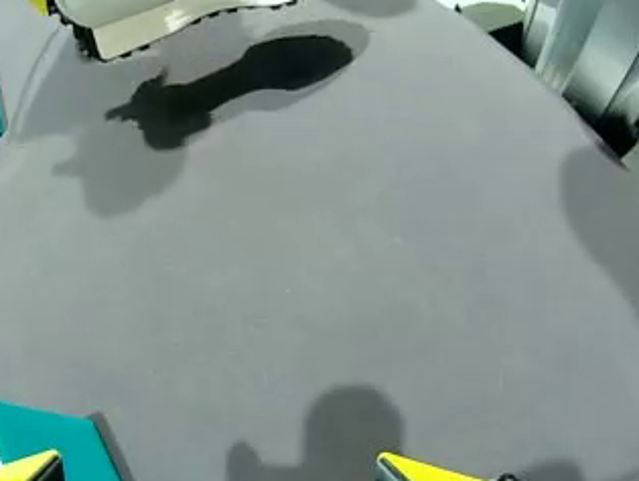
estimated 3D distance, the point at (177, 98) to the point at (205, 128): 6.4 centimetres.
estimated 3D distance, the point at (33, 165) to the point at (465, 264): 46.2 centimetres.
estimated 3D distance, the point at (380, 413) to the point at (80, 157): 39.1 centimetres.
